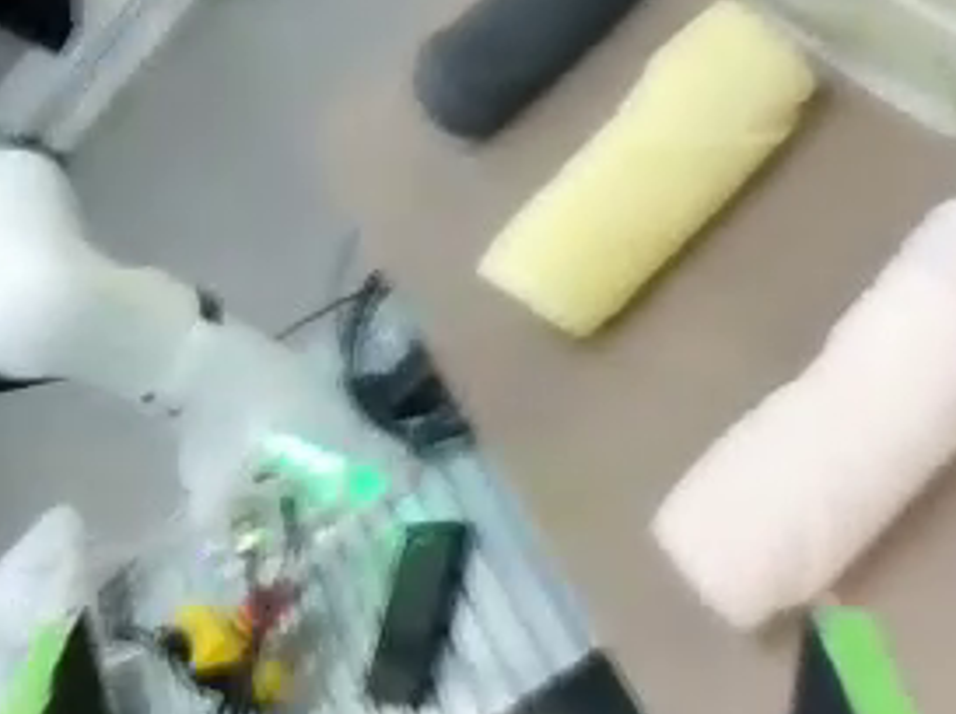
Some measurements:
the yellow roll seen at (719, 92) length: 21.6 cm.
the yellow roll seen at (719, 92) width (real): 8.1 cm.
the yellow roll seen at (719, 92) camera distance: 69.9 cm.
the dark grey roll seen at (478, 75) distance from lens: 91.9 cm.
